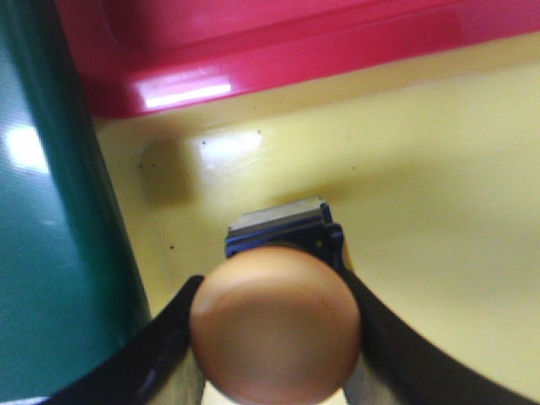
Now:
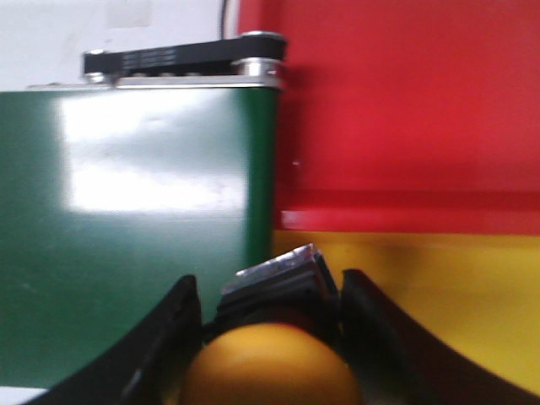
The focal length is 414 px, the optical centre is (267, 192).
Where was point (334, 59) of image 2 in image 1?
out of view
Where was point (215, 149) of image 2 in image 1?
out of view
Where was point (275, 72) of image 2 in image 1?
out of view
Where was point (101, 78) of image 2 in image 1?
out of view
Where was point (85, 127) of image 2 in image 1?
out of view
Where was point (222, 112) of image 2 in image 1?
out of view
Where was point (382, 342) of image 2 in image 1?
on the gripper
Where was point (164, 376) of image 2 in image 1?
on the gripper
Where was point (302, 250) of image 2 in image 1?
moved
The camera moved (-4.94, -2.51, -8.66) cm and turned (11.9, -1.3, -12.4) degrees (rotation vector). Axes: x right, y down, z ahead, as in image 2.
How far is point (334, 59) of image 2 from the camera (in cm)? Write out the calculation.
Same point in image 1: out of view, so can't triangulate
Depth by eye ≈ 26.3 cm
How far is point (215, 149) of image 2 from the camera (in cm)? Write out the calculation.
Same point in image 1: out of view, so can't triangulate
Depth by eye ≈ 20.2 cm
